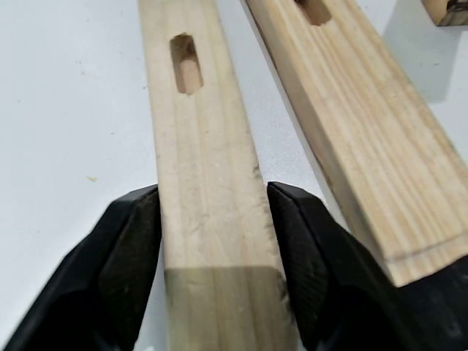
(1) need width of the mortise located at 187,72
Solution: The breadth of the mortise located at 187,72 is about 1.2cm.
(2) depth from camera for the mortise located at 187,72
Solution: The range from the camera to the mortise located at 187,72 is 10.4cm.
